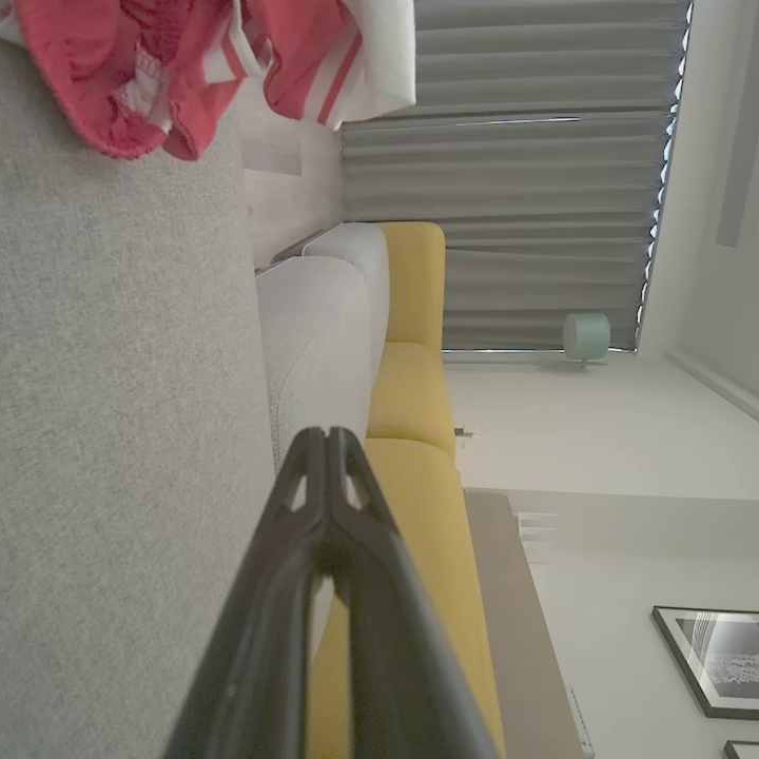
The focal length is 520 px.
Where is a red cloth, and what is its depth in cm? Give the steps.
Location: (140, 64)
Opposite edges: (46, 80), (346, 80)
Size in pixels = 346 - 46 = 300 px
Actual size ≈ 9.9 cm
Distance from the camera = focal length · actual size / size in pixels = 520 · 9.9 / 300 = 17.2 cm
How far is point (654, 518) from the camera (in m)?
2.003
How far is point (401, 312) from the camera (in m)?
2.895
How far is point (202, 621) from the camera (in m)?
0.273
